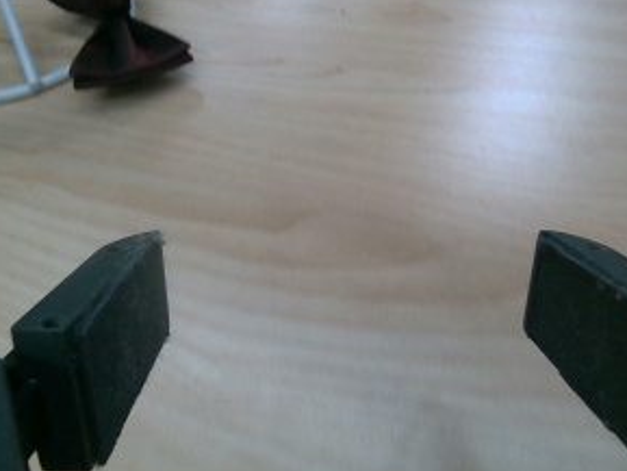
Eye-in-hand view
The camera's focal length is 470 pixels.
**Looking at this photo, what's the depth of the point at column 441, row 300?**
15.8 centimetres

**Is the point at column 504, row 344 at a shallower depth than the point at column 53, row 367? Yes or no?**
no

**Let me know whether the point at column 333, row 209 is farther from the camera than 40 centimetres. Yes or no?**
no

